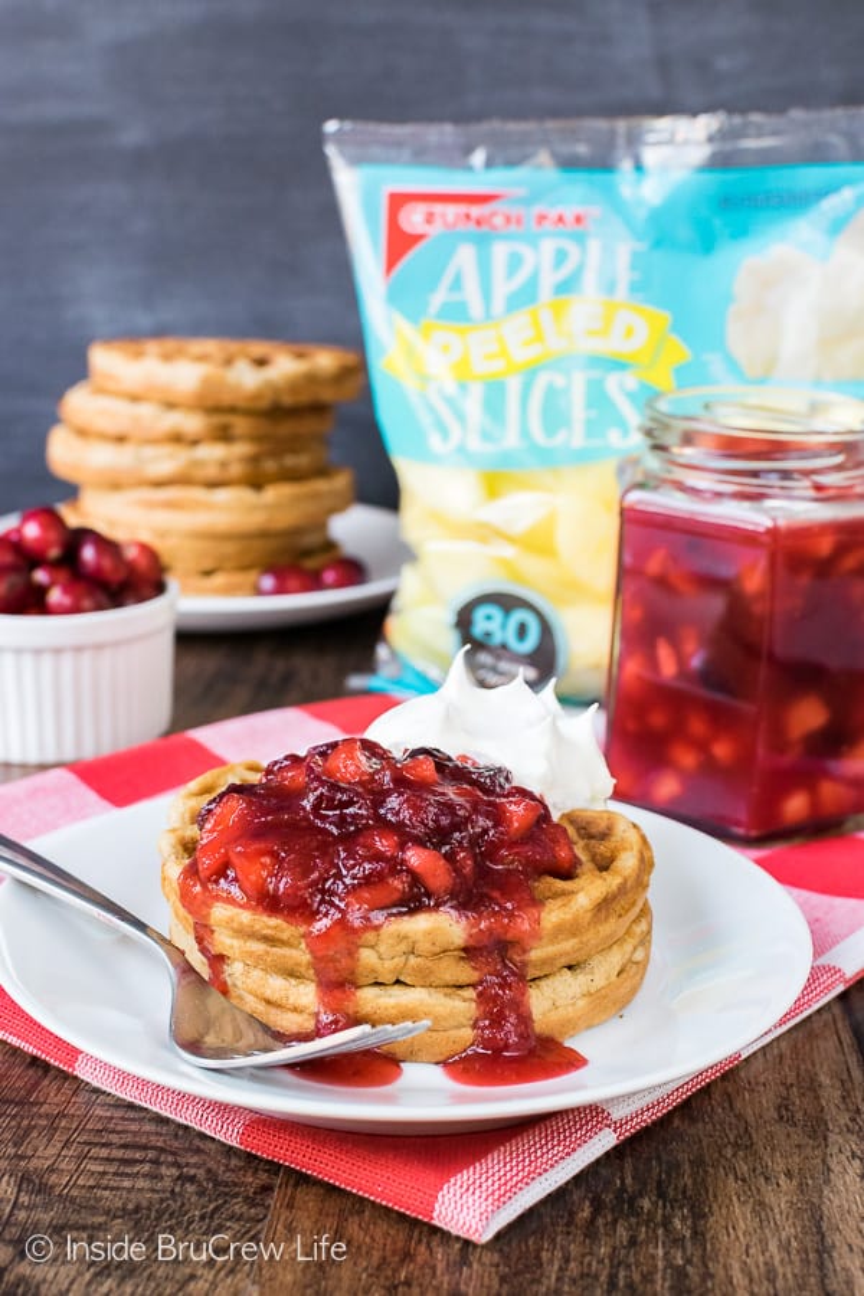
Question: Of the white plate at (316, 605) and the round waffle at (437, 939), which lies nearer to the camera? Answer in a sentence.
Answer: The round waffle is the nearer one.

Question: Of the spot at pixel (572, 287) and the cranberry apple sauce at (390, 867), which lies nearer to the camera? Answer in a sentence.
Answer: The cranberry apple sauce at (390, 867) is the nearer one.

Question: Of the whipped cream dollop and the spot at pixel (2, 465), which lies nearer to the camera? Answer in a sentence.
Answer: The whipped cream dollop is the nearer one.

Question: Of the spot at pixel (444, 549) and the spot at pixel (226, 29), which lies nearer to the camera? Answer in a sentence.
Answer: The spot at pixel (444, 549) is the nearer one.

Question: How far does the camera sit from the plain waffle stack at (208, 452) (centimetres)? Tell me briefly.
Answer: Around 74.6 centimeters.

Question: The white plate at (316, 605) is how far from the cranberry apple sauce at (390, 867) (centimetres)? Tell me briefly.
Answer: roughly 30.9 centimeters

